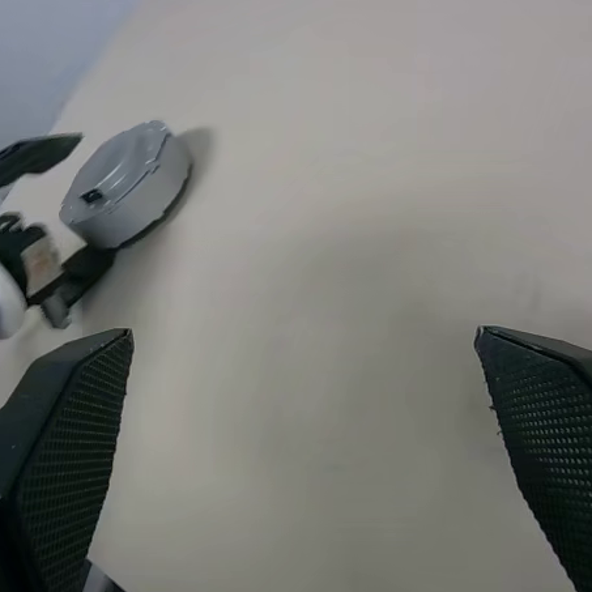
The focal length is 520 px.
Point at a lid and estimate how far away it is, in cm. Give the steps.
Position in the image: (126, 157)
Edges: (61, 217), (164, 124)
Apparent size = sqrt((164 - 61)**2 + (217 - 124)**2) = 139 px
Physical size ~ 9.9 cm
Depth = focal length * physical size / apparent size = 520 * 9.9 / 139 = 37.0 cm
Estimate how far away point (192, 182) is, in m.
0.343
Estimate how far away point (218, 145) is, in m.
0.345
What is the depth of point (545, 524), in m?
0.078
